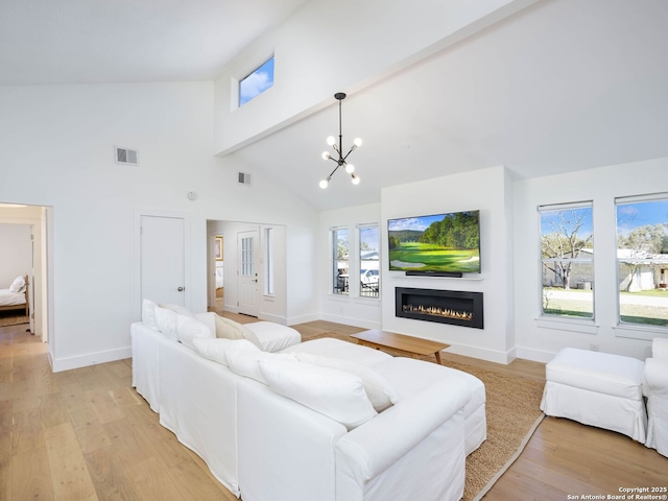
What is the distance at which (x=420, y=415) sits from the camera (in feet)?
4.97

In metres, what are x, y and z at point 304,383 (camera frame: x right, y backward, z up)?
(-0.13, -1.49, -0.60)

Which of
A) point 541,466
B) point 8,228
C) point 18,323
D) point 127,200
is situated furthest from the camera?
point 8,228

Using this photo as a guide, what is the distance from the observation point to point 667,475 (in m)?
2.09

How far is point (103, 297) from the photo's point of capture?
447 cm

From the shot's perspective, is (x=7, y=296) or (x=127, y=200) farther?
(x=7, y=296)

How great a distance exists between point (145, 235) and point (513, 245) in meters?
5.21

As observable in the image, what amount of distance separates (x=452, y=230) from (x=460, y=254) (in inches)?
13.9

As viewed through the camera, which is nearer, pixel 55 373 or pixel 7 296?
pixel 55 373

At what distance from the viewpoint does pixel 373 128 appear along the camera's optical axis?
4301mm

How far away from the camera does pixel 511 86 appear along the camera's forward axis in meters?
3.17

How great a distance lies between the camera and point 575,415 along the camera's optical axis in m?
2.73

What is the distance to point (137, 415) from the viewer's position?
2.92 m

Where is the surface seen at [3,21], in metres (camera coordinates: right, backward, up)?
(-2.56, -2.58, 1.77)

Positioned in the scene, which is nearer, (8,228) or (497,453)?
(497,453)

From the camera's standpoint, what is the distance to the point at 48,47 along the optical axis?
3.11 meters

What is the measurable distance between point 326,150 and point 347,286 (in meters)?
3.05

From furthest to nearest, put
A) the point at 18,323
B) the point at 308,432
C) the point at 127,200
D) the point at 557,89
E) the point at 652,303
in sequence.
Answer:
the point at 18,323, the point at 127,200, the point at 652,303, the point at 557,89, the point at 308,432

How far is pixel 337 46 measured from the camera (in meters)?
3.48

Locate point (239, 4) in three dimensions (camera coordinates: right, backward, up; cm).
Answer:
(-96, -338, 249)

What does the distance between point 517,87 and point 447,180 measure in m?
1.75

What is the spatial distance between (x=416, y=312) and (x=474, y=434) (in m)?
2.93

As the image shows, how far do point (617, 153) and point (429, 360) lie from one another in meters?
3.20
